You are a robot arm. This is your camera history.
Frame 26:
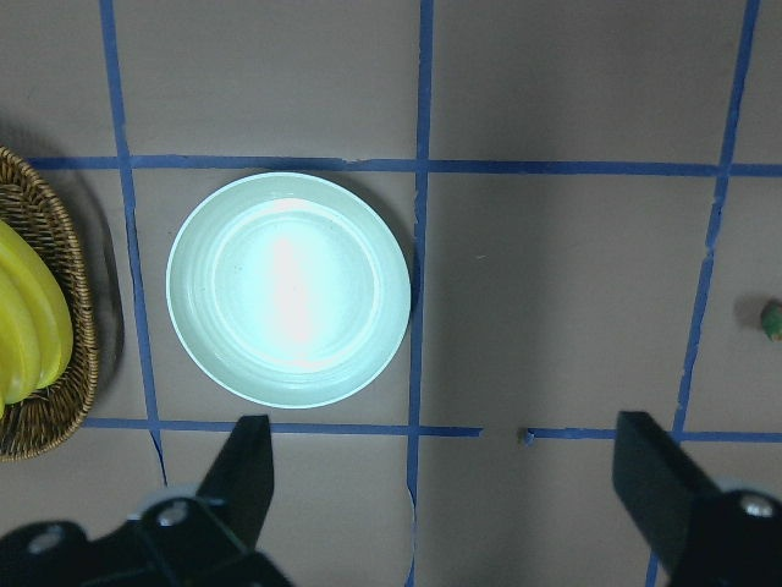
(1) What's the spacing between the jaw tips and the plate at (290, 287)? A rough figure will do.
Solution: 34 centimeters
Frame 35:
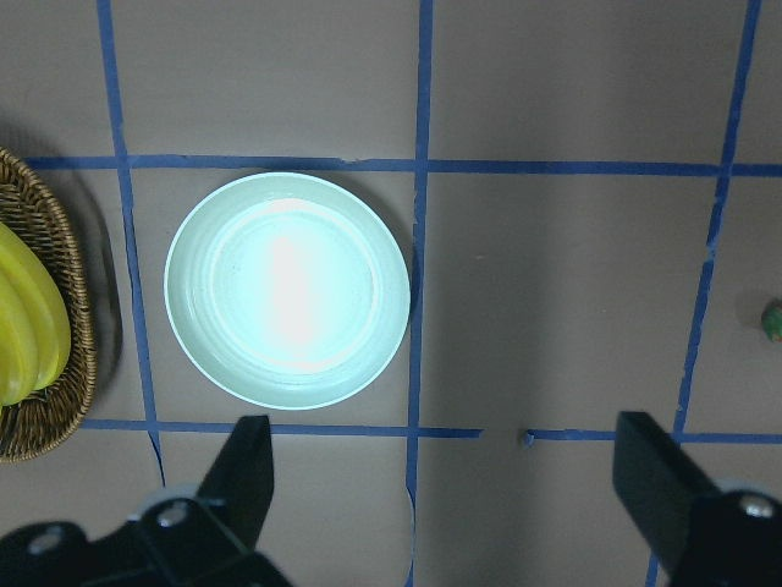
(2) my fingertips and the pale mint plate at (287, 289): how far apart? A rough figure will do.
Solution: 33 centimeters
